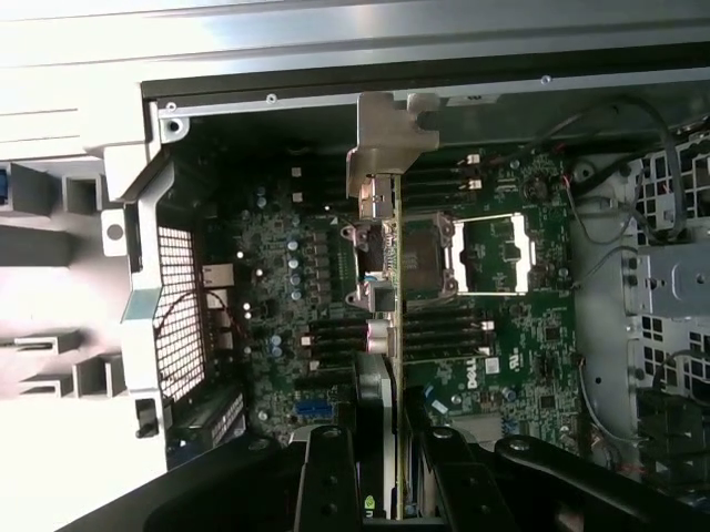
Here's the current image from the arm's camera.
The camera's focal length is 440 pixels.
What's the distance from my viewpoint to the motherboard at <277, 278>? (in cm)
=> 36.6 cm
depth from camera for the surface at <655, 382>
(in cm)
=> 34.0 cm
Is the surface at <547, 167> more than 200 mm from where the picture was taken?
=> yes
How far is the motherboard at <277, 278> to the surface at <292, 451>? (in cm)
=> 26.9 cm
